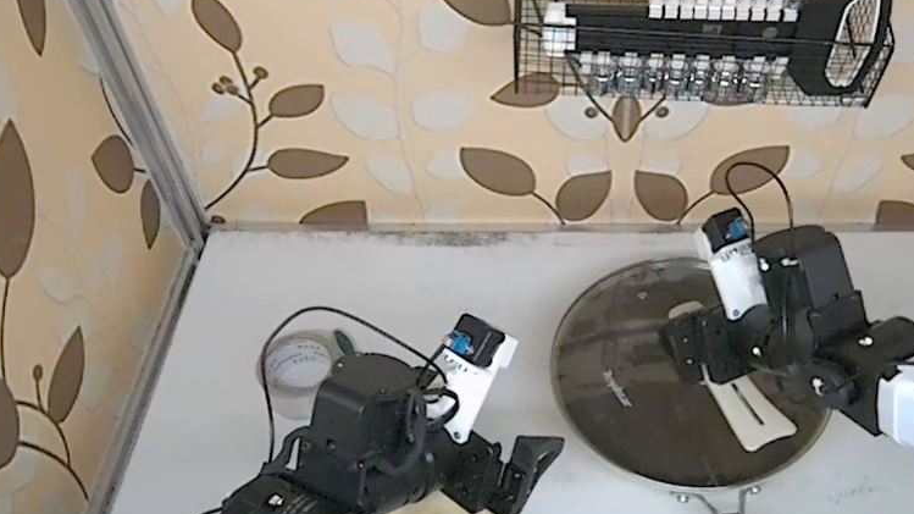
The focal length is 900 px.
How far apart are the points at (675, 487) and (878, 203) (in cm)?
57.1
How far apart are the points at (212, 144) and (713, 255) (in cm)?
71.2
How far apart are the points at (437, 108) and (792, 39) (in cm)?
45.6
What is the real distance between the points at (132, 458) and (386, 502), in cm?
54.0
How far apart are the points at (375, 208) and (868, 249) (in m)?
0.682
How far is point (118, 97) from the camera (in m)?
1.069
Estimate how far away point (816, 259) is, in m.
0.676
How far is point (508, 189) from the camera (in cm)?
122.0
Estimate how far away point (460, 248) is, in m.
1.214
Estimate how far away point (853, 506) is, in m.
0.975
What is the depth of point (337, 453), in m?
0.588
